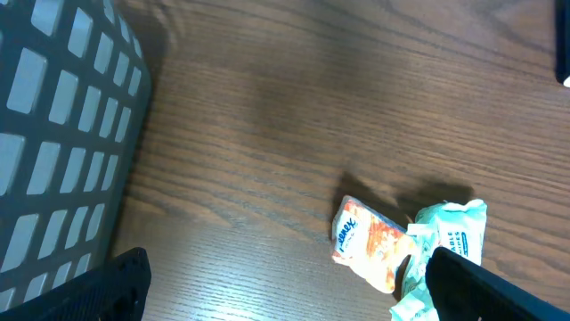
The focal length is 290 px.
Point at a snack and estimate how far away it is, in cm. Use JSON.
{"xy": [375, 245], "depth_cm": 21.6}
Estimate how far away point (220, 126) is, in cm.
26.4
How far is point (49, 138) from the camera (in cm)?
14.2
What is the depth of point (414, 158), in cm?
26.4
